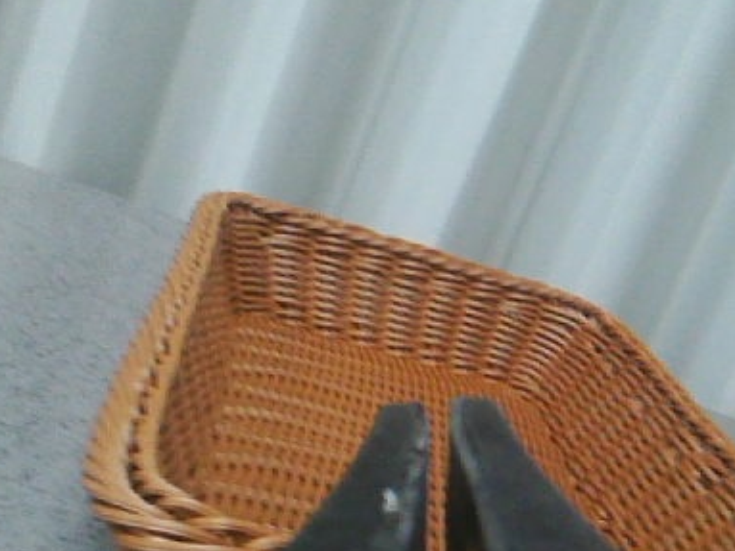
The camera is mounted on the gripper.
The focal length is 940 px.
**Which has the lower depth value, the spot at pixel (628, 185) or the spot at pixel (588, 509)?
a. the spot at pixel (628, 185)
b. the spot at pixel (588, 509)**
b

**I'd like the distance from the camera to the spot at pixel (507, 550).
a. 4.6 cm
b. 7.7 cm**
b

**Is it more than 19 cm from the camera to the spot at pixel (653, 523)?
a. No
b. Yes**
b

**At what distance from the camera does the spot at pixel (16, 79) appear?
a. 46.3 cm
b. 66.8 cm**
b

**Give the depth of the spot at pixel (77, 171) relative to the camera.
a. 108.1 cm
b. 68.5 cm
c. 170.6 cm
d. 269.3 cm**
b

